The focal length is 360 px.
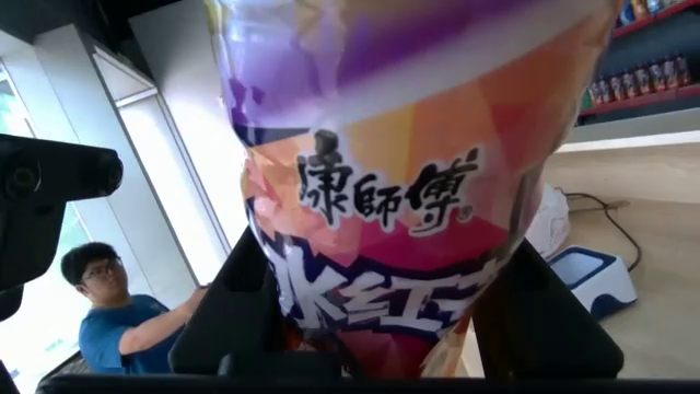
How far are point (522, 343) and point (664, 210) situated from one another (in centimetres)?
82.1

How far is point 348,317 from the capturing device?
7.3cm

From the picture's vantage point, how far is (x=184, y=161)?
330.8 centimetres

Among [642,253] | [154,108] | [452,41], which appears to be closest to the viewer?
[452,41]

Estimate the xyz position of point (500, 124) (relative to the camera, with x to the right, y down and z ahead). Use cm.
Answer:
(2.2, -1.1, 5.3)

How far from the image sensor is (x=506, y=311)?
7.7 cm

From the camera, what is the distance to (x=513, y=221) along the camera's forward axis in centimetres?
6.6

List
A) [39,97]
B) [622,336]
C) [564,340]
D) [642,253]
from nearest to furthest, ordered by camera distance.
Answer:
[564,340]
[622,336]
[642,253]
[39,97]

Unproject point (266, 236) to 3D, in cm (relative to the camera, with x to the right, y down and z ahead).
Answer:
(-1.6, 0.8, 6.9)

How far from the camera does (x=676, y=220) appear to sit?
0.624 m

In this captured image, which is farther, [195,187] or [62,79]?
[195,187]

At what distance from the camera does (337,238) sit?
0.203 ft

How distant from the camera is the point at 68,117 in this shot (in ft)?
7.615

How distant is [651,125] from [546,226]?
0.809ft

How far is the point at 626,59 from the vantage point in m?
2.106

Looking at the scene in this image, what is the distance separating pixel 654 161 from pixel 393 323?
84.9cm

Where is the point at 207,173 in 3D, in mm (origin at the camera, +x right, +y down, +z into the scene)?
(-1318, -221, 3357)

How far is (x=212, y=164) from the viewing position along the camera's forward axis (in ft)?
11.014

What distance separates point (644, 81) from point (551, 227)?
1717 mm

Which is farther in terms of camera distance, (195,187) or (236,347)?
(195,187)

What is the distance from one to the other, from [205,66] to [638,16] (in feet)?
10.268

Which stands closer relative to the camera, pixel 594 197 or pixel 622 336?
pixel 622 336
